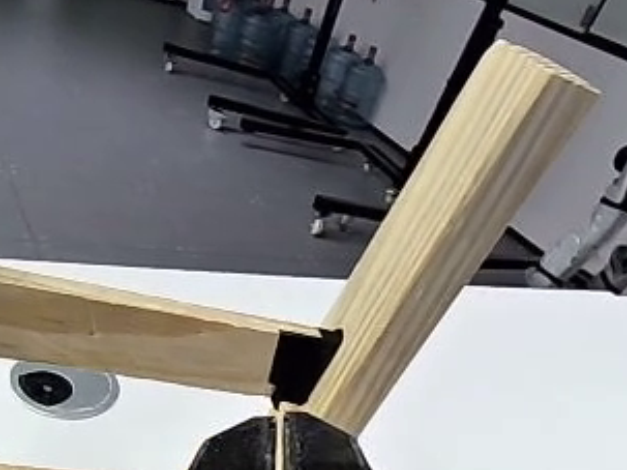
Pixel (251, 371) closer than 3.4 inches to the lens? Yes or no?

No

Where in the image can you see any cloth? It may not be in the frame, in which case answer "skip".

skip

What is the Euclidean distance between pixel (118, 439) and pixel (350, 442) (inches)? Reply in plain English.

Roughly 10.6 inches.

